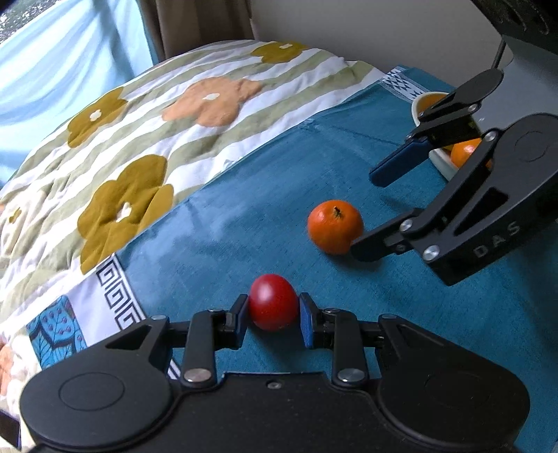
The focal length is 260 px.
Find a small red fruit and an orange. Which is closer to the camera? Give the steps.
Small red fruit: pixel (273, 307), depth ~ 13.9 cm
Orange: pixel (332, 224), depth ~ 16.7 cm
Depths: 13.9 < 16.7
Answer: small red fruit
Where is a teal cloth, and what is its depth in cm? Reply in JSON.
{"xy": [243, 227], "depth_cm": 20.3}
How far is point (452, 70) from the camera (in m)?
0.582
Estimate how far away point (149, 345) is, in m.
0.075
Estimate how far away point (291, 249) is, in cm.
19.1
